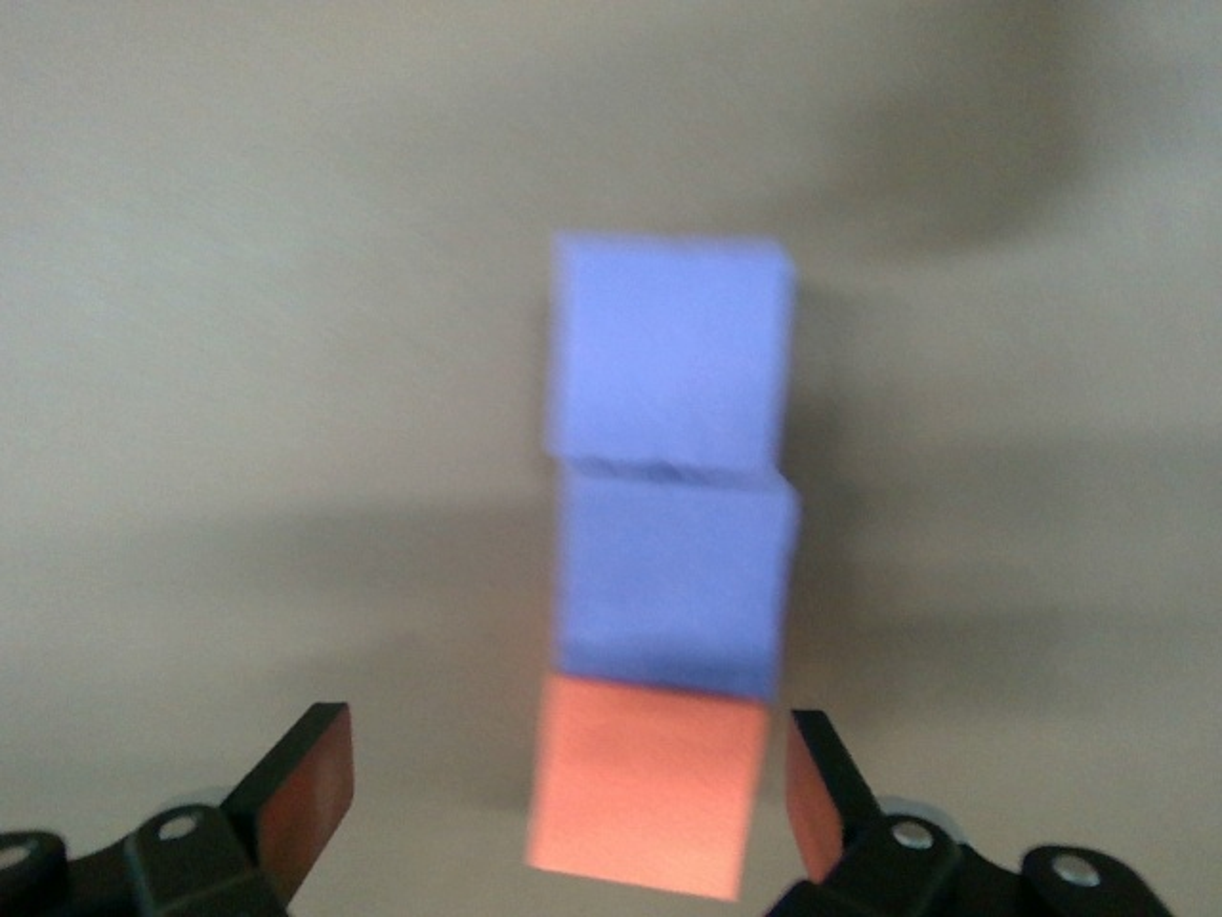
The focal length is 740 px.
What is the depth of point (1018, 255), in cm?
23.6
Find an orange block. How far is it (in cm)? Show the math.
Location: (646, 772)
Endpoints: (536, 768), (751, 802)
Size in the image = √((751 - 536)² + (802 - 768)²) = 218 px
Physical size ≈ 6.3 cm
Depth = focal length × physical size / size in the image = 740 × 6.3 / 218 = 21.4 cm
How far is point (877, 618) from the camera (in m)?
0.258
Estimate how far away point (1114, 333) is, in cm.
23.7
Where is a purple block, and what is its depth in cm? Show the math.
Location: (673, 577)
Endpoints: (558, 578), (785, 587)
Size in the image = √((785 - 558)² + (587 - 578)²) = 227 px
Physical size ≈ 6.3 cm
Depth = focal length × physical size / size in the image = 740 × 6.3 / 227 = 20.5 cm
